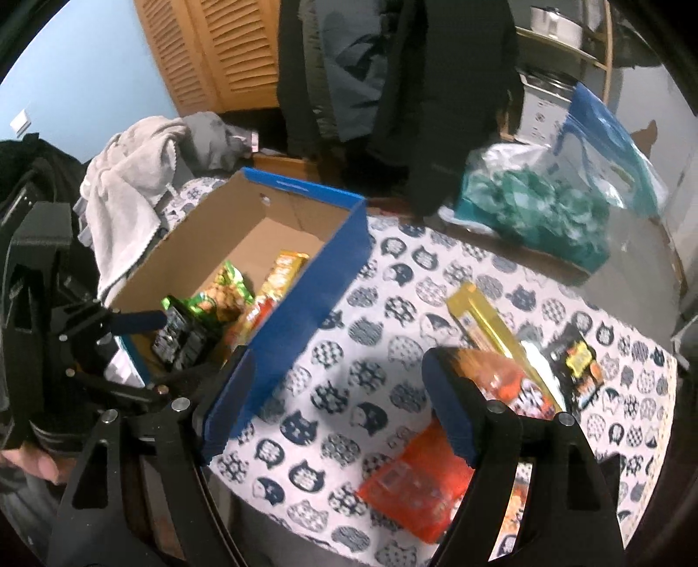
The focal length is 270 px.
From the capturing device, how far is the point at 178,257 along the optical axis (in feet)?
1.158

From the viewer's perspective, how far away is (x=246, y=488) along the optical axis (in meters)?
0.221

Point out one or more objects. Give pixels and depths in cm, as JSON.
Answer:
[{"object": "orange packet", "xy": [419, 484], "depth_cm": 19.3}, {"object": "box", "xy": [306, 279], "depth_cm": 25.5}]

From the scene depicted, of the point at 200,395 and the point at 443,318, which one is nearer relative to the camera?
the point at 200,395

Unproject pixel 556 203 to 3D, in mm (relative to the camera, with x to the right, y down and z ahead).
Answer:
(377, -136, 335)

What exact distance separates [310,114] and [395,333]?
553mm

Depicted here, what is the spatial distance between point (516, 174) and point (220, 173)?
90.1 centimetres

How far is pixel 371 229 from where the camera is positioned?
404 millimetres

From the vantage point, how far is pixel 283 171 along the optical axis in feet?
3.034

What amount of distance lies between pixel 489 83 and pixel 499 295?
33.7 cm

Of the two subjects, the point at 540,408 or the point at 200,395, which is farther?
the point at 540,408

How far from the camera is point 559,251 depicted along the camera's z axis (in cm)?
37.1

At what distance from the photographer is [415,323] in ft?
1.033

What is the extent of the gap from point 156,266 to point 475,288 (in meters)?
0.427

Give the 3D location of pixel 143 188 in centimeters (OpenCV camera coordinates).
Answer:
(-45.0, -21.7, 47.8)

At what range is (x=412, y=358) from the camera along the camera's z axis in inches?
11.63

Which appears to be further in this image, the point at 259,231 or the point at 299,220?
the point at 259,231

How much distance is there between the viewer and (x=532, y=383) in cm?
18.3
